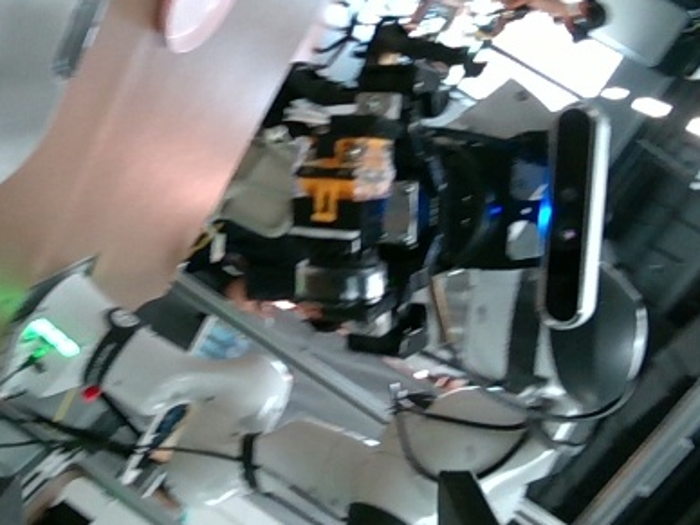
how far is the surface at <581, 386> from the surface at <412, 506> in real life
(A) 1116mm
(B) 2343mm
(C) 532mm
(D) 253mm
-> (C)
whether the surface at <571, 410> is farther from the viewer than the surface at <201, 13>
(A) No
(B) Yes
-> (A)
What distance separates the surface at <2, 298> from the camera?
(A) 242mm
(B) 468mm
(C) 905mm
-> (C)
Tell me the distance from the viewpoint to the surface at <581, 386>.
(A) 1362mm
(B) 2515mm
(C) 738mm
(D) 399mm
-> (D)
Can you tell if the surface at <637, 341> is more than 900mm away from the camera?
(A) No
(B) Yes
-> (A)
